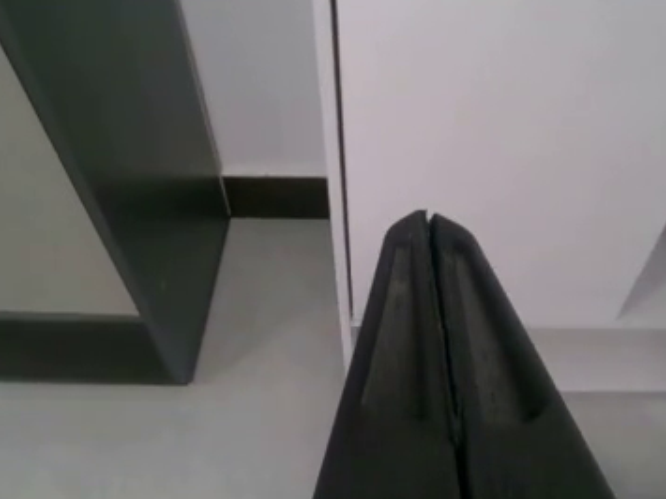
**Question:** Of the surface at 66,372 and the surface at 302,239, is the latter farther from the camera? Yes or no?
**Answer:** Yes.

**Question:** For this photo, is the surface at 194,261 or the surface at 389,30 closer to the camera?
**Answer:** The surface at 389,30.

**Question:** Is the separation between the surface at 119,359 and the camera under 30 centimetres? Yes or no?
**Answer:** No.

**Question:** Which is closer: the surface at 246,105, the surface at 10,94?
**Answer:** The surface at 10,94.

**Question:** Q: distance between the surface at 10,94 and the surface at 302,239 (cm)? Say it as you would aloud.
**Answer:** Thirty-eight centimetres.

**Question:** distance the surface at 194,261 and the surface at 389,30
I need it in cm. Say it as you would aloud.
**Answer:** Thirty-five centimetres.

